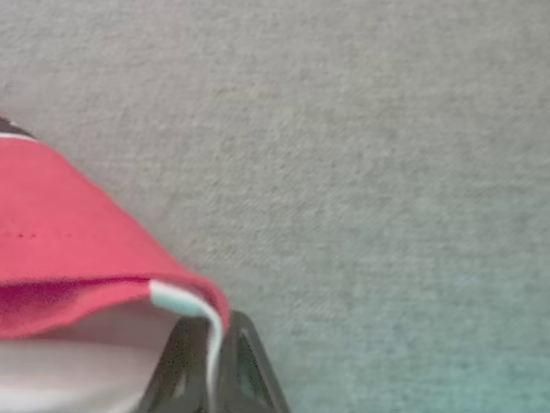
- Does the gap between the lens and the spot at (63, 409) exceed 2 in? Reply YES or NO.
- YES
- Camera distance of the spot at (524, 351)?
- 3.7 in
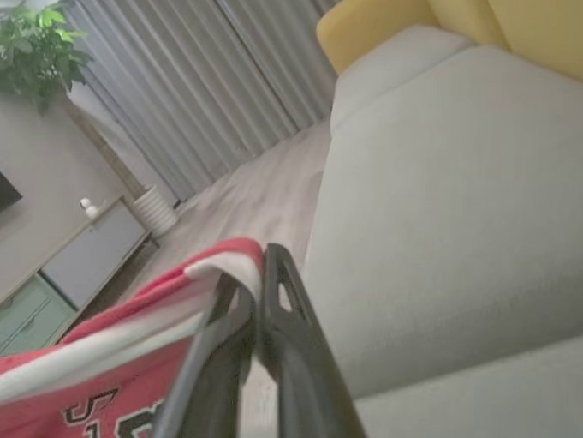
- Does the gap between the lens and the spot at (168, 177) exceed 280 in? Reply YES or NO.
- NO
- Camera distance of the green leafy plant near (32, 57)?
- 108.6 in
